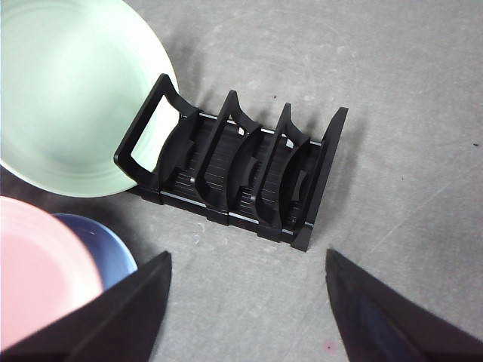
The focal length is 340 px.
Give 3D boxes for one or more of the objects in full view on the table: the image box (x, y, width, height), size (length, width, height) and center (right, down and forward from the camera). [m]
1. black dish rack: [114, 74, 234, 177], [0.185, 0.114, 0.078], [-0.009, -0.019, 0.338] m

